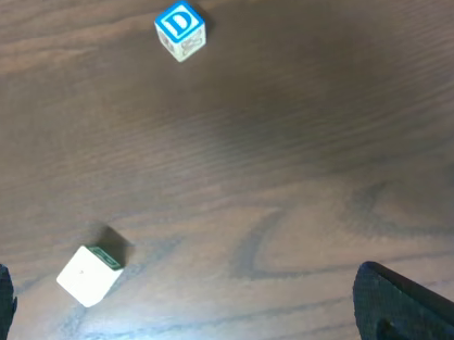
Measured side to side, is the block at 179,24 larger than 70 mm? No
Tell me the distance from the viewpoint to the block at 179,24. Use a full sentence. The block at 179,24 lies at roughly 276 mm from the camera.
